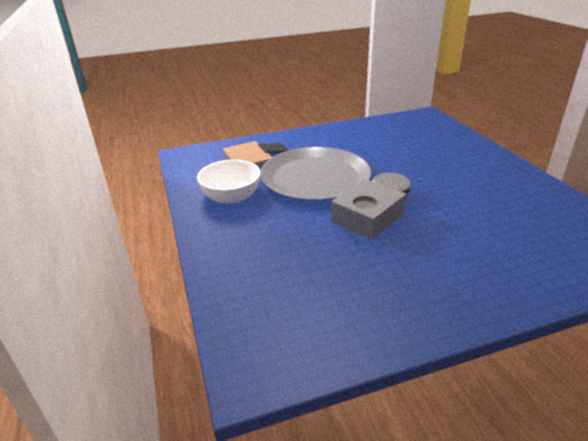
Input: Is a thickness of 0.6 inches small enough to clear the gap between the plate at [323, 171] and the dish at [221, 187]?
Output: no
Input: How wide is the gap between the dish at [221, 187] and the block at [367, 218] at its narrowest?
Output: about 7.6 inches
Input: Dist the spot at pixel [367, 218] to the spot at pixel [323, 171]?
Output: about 11.3 inches
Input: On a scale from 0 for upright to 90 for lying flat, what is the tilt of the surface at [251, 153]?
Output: about 90°
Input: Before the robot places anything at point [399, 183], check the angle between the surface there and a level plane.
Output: about 1°
